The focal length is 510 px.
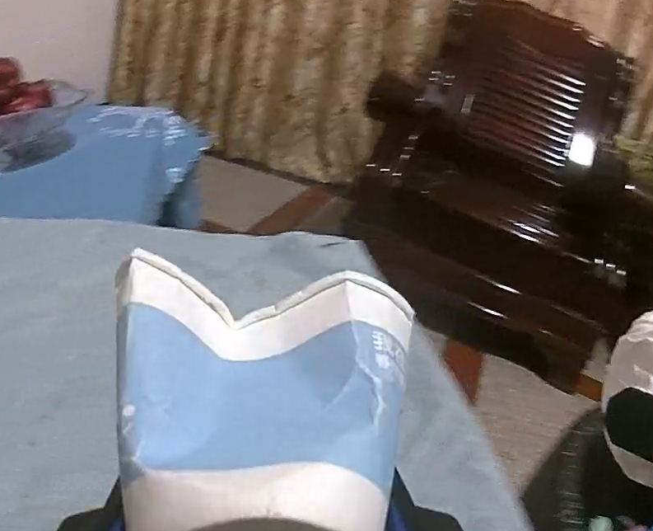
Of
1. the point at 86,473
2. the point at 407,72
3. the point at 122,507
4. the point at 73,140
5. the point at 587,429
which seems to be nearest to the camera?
the point at 122,507

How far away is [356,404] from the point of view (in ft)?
0.320

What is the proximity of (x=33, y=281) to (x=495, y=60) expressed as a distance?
170.9 cm

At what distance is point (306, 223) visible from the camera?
1823 mm

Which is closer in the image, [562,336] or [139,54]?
[562,336]

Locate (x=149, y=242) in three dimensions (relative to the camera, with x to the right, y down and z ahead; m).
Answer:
(-0.171, -0.025, 0.474)

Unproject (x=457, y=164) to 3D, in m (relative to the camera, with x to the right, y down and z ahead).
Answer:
(0.468, -0.367, 1.746)

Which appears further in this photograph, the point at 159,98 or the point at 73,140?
the point at 159,98

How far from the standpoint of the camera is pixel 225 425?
3.53 inches

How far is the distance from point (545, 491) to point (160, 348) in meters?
0.297

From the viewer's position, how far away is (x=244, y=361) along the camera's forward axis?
11.2cm

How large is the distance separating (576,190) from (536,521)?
62.18 inches

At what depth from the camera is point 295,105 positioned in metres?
2.166

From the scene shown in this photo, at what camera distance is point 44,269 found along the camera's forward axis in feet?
1.327

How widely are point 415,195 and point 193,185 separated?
1.833 feet

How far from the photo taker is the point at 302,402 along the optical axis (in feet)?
0.322

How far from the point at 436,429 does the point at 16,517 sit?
26.7cm

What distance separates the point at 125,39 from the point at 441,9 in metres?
1.507

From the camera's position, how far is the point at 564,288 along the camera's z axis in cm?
122.8

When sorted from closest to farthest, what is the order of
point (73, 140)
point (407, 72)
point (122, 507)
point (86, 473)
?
point (122, 507) → point (86, 473) → point (73, 140) → point (407, 72)

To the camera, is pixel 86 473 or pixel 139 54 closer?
pixel 86 473

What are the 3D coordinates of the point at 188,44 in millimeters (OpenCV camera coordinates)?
(-605, -1053, 2155)

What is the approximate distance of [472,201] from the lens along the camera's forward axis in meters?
1.364
